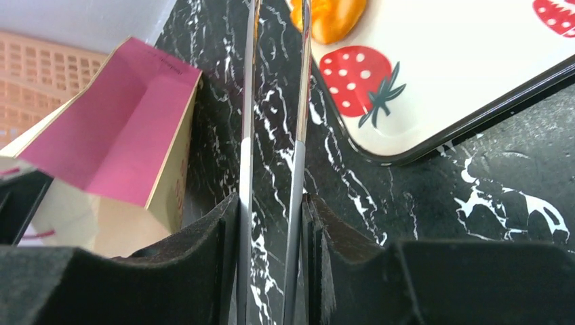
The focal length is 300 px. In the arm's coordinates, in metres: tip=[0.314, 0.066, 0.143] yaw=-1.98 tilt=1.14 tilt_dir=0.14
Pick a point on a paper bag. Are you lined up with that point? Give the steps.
Paper bag: at (108, 145)
Where the gripper would land, going straight down: (395, 187)
Offset right in the image ≈ -0.245 m
Offset up in the image ≈ 0.041 m
Image right, in the arm's axes = (cos(yaw), sin(yaw)) = (cos(-1.98), sin(-1.98)) = (-0.398, -0.917)
Image up, in the arm's axes = (-sin(yaw), cos(yaw)) = (0.917, -0.398)
Move = offset right × image right + offset up × image up = -0.245 × (-0.398, -0.917) + 0.041 × (0.917, -0.398) = (0.135, 0.208) m
Goal = tip + move = (0.314, 0.066) + (0.135, 0.208) = (0.449, 0.274) m
Distance to move = √(0.135² + 0.208²) = 0.248 m
Lined up (within 0.02 m)? 0.248 ≥ 0.02, so no
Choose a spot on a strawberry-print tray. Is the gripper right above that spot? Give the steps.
Strawberry-print tray: at (438, 61)
Where the gripper would land, going straight down: (395, 187)
Offset right in the image ≈ 0.036 m
Offset up in the image ≈ 0.093 m
Image right, in the arm's axes = (cos(yaw), sin(yaw)) = (cos(-1.98), sin(-1.98)) = (-0.398, -0.917)
Image up, in the arm's axes = (-sin(yaw), cos(yaw)) = (0.917, -0.398)
Move = offset right × image right + offset up × image up = 0.036 × (-0.398, -0.917) + 0.093 × (0.917, -0.398) = (0.071, -0.070) m
Goal = tip + move = (0.314, 0.066) + (0.071, -0.070) = (0.385, -0.004) m
Distance to move = √(0.071² + (-0.070)²) = 0.100 m
Lined up (within 0.02 m)? 0.100 ≥ 0.02, so no
